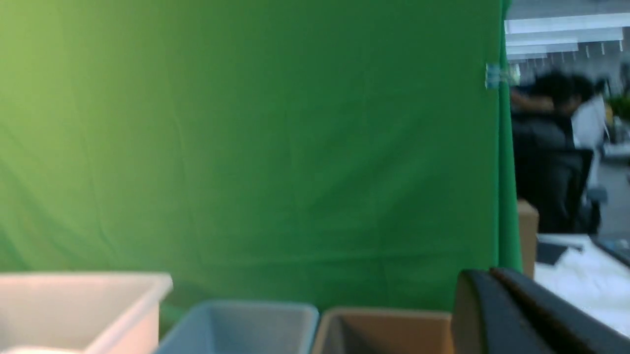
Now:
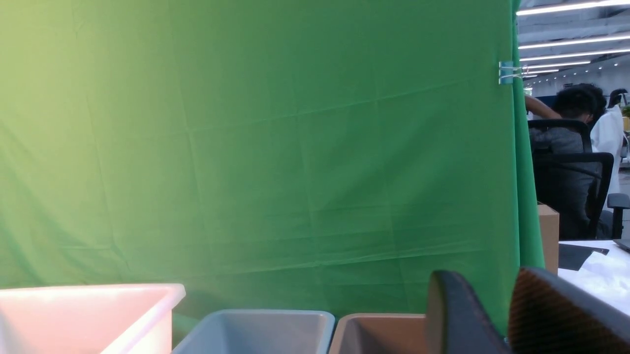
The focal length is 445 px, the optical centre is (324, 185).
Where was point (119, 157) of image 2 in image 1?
[107, 147]
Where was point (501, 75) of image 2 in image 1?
[488, 79]
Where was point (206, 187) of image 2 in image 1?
[194, 180]
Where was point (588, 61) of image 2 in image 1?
[577, 48]
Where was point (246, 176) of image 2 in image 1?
[235, 171]
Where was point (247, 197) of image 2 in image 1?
[235, 191]
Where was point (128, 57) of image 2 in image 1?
[117, 48]
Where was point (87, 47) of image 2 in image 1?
[75, 36]
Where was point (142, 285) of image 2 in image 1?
[129, 275]
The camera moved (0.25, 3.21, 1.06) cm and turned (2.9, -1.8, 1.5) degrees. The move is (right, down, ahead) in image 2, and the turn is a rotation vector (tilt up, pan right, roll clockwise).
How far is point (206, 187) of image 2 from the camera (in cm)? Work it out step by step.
Same point in image 1: (194, 180)
Lens distortion: small
Corrected for the turn = (194, 180) rotated by (-2.9, 1.8, -1.5) degrees = (209, 206)
Disparity in y = 206 − 187 = 19 px
Pixels from centre = 206 − 185 = 21 px
Depth = (focal length × move down − pixels from centre × move ahead) / disparity = (445 × 3.21 − 21 × 1.06) / 19 = (1428.45 − 22.26) / 19 = 1406.19 / 19 = 74.0 cm
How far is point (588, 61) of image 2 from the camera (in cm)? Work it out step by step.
Same point in image 1: (577, 48)
Lens distortion: small
Corrected for the turn = (577, 48) rotated by (-2.9, 1.8, -1.5) degrees = (589, 63)
Disparity in y = 63 − 61 = 2 px, too small to triangulate
Depth by eye ≈ 420.5 cm
